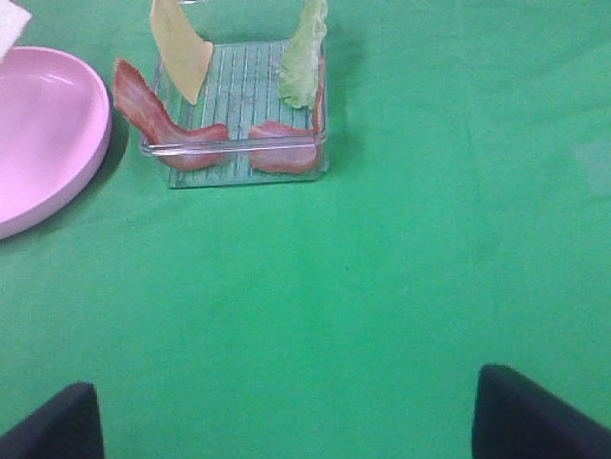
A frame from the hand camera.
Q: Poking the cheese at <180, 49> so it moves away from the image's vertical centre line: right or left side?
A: right
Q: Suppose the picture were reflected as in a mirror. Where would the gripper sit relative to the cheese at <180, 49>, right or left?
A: left
